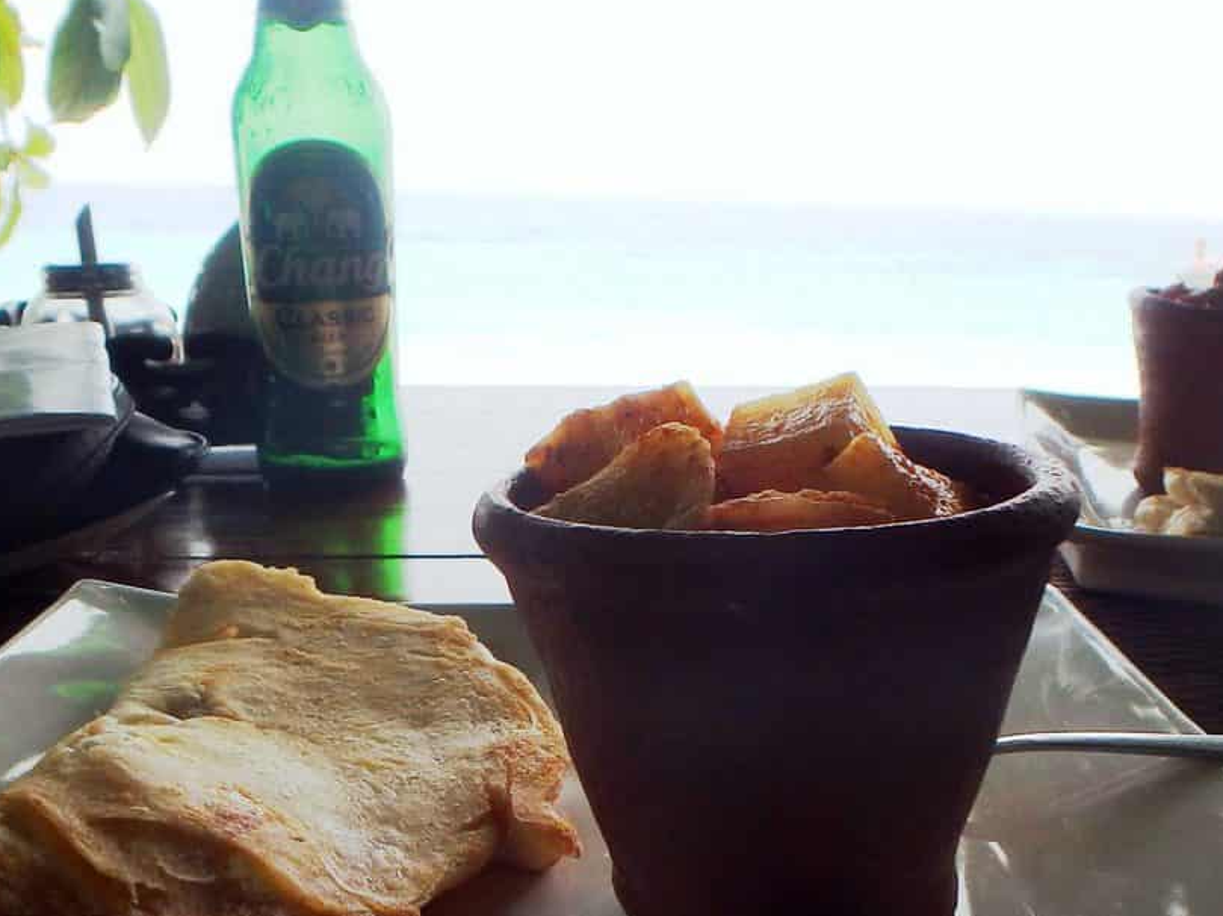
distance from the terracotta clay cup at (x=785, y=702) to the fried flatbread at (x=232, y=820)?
about 3.3 in
